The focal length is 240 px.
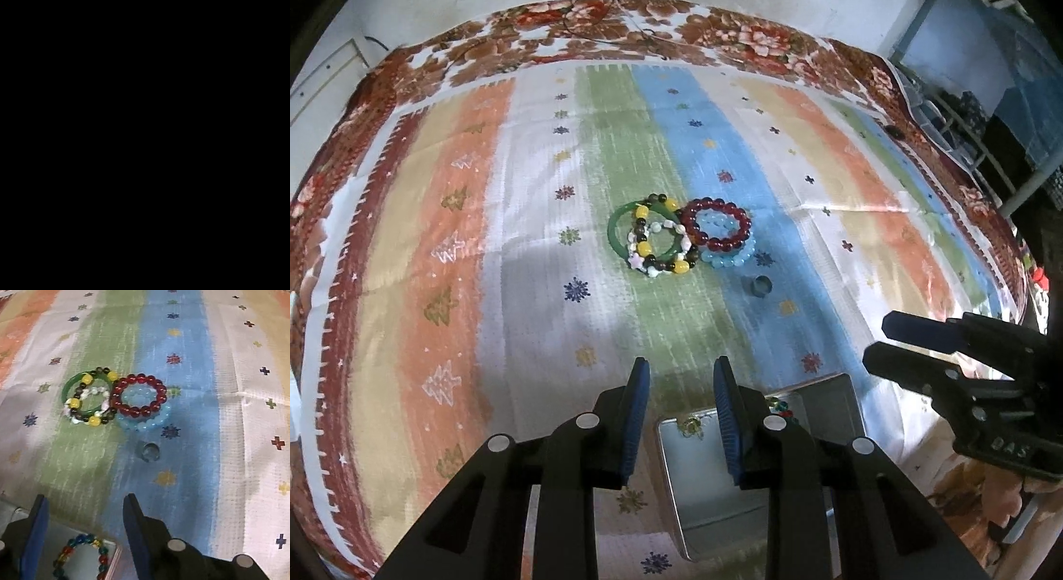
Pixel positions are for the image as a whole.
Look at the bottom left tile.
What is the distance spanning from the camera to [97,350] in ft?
1.174

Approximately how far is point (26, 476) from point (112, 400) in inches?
5.65

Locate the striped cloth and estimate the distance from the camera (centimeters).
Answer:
(278, 388), 30.0 centimeters

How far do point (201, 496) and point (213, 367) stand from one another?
0.185 metres

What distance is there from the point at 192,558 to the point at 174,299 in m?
0.477

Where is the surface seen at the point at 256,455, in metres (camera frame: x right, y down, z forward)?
(0.132, 0.022, 0.253)

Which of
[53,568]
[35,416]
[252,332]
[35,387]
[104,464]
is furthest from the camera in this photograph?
[252,332]

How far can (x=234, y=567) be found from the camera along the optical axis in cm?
6.9

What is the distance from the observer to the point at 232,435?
0.268m

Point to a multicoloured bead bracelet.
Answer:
(82, 566)

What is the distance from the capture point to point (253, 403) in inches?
11.39

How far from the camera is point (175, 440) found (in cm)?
27.1

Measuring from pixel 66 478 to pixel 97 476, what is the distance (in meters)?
0.038

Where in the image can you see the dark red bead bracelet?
(138,396)

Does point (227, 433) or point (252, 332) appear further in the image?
point (252, 332)

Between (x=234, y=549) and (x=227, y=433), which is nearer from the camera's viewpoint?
(x=234, y=549)

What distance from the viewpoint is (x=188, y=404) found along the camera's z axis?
0.964 feet

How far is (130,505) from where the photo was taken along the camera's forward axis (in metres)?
0.114

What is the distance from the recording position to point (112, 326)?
38.5 centimetres

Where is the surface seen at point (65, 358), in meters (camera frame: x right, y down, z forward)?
(-0.125, -0.127, 0.355)
